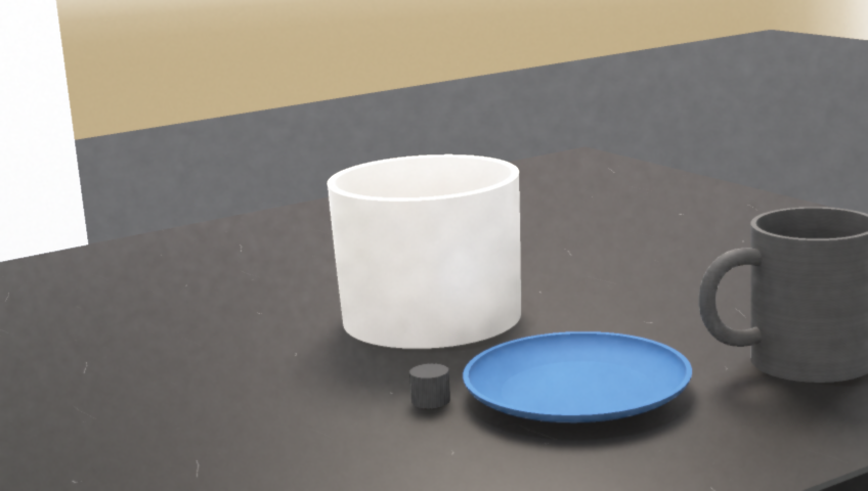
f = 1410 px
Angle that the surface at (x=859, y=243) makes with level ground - 90°
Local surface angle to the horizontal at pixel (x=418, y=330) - 88°
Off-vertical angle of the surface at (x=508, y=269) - 2°
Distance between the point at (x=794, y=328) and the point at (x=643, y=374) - 9.2 cm
